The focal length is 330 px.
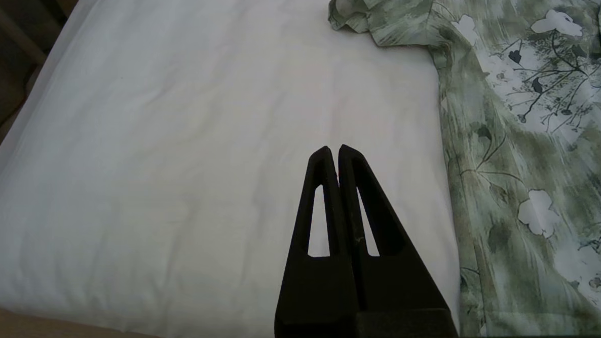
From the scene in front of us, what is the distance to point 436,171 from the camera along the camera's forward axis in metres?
0.310

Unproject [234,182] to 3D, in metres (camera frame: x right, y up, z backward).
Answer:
(-0.063, -0.013, -0.317)

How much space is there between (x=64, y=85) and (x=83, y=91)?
1.08 inches

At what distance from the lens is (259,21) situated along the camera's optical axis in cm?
41.6

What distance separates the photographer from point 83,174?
0.326m

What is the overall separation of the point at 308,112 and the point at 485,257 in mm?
216

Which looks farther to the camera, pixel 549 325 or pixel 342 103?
pixel 342 103

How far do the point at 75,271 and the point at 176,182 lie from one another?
0.114m

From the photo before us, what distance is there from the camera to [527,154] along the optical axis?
0.311 meters

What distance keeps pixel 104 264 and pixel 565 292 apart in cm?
39.2

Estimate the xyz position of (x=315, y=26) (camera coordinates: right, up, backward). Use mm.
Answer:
(19, 180, -411)

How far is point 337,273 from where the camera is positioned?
0.261 ft

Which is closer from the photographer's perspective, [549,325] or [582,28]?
[549,325]

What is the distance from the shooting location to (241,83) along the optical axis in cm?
37.2

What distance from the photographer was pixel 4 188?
1.049 ft

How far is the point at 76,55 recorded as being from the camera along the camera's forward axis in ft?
1.295

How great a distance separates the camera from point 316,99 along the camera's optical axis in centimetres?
35.8

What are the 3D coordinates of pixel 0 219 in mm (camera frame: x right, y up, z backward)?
(-278, -47, -303)

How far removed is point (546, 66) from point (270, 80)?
31.3cm

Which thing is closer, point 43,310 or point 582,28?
point 43,310

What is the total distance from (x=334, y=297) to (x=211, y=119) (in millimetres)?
307
